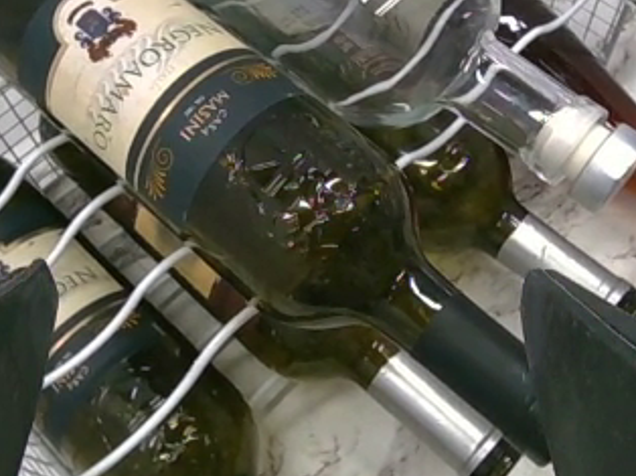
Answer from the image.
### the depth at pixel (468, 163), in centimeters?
Looks like 39.1 cm.

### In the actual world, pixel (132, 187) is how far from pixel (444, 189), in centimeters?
Just about 16.0 cm.

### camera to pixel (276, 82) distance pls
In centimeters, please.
Maybe 28.8 cm.

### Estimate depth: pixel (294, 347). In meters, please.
It's roughly 0.364 m from the lens.

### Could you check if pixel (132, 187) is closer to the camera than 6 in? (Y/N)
N

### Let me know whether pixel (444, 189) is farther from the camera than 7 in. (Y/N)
Y

